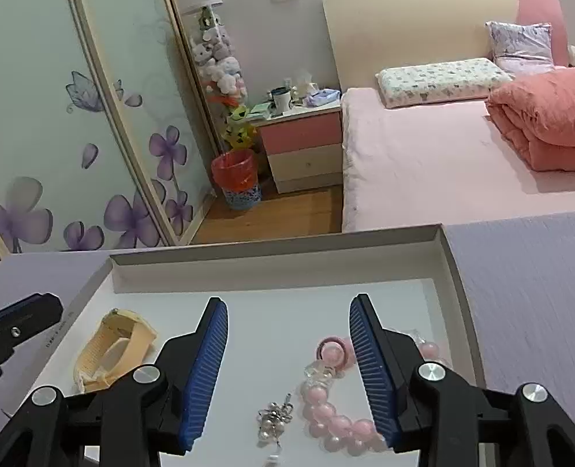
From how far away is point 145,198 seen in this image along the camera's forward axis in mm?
1561

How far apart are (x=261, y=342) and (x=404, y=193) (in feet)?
2.646

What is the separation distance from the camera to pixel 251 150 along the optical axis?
2007 millimetres

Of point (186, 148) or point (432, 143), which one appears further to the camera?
point (186, 148)

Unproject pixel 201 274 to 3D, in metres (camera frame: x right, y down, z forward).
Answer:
(-0.079, 0.038, 0.323)

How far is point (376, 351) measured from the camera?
90 mm

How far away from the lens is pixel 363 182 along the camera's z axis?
105.9 centimetres

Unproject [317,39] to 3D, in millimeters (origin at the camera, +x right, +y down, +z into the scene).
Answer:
(170, -1104, 1821)

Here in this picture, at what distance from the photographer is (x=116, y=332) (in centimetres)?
26.7

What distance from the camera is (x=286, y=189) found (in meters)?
2.027

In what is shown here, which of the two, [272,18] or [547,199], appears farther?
[272,18]

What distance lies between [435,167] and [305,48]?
1.260 m

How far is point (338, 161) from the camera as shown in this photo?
1874 millimetres

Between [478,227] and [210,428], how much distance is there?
0.901ft

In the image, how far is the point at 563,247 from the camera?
239mm

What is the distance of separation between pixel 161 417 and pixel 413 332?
0.191 meters

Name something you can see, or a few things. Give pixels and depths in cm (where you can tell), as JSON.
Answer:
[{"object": "pink bead bracelet", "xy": [336, 418]}, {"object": "tray", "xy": [455, 280], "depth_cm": 21.9}]

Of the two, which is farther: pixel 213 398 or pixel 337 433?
pixel 213 398
